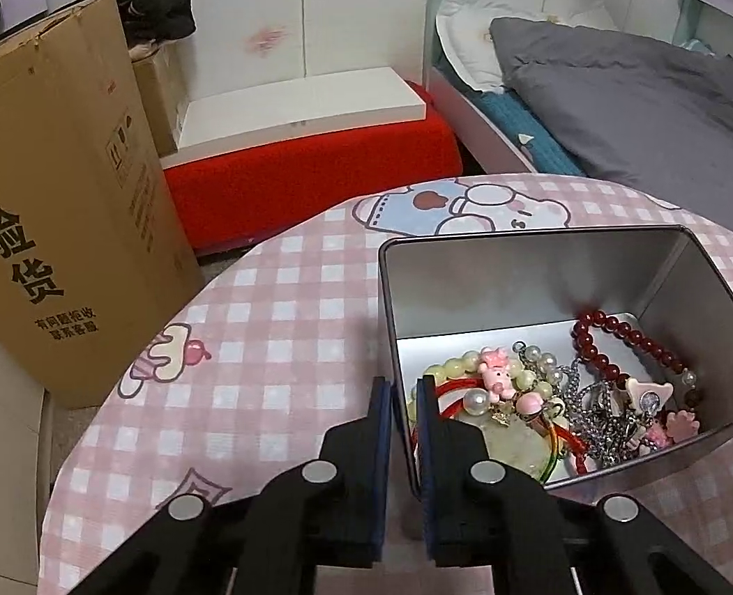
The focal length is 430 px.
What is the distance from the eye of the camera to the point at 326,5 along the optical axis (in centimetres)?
100.6

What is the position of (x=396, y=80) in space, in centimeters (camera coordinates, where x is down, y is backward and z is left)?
(-61.5, -111.5, -7.6)

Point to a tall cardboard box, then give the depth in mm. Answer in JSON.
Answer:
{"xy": [38, 214], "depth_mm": 524}

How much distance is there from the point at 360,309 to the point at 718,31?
6.354 ft

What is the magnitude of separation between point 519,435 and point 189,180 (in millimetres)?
969

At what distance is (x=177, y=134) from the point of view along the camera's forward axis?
928 millimetres

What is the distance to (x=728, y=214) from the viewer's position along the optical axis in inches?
22.32

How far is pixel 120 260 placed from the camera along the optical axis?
2.121ft

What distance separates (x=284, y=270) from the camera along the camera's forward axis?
232mm

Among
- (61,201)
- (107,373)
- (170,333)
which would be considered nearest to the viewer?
(170,333)

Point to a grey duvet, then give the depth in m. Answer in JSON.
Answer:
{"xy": [679, 116], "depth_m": 0.778}

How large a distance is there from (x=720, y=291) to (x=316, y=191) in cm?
100.2

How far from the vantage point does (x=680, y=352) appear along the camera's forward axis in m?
0.164

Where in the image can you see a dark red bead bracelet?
[623,336]

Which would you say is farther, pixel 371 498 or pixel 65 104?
pixel 65 104

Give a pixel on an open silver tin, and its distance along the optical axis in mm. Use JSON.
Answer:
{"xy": [540, 276], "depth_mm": 172}

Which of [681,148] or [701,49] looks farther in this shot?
[701,49]

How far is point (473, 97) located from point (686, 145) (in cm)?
54.5

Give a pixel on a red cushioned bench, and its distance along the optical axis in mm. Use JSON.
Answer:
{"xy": [316, 165], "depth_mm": 1007}

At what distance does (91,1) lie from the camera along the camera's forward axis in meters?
0.473

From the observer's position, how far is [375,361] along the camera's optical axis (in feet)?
0.639

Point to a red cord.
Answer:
(455, 387)

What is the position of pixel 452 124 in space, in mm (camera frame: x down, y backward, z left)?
(-489, -1133, -239)
